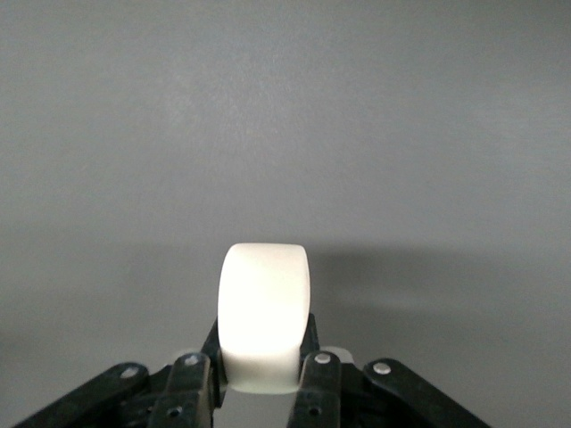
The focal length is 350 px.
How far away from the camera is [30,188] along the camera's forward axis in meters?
0.269

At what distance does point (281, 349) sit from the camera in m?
0.130

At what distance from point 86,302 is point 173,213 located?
104 millimetres

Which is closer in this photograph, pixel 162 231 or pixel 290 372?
pixel 290 372

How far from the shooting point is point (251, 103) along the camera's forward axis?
257 mm

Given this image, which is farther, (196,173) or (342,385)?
(196,173)

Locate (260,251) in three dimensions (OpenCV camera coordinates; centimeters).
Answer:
(-1.3, 1.5, 15.4)

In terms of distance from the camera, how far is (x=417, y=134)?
0.842 ft

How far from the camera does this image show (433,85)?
253 millimetres

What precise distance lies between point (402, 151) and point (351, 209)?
0.190 feet

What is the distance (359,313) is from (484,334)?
100 millimetres

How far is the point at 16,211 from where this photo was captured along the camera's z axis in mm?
271

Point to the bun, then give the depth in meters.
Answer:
(265, 308), 0.134 meters

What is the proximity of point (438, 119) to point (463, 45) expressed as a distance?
55 millimetres

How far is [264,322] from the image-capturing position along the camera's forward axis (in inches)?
5.19

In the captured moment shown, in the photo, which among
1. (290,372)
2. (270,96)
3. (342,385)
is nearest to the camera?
(342,385)

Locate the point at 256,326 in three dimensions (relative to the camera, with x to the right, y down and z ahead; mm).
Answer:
(-12, 41, 131)

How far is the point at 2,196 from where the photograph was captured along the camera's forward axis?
0.885ft
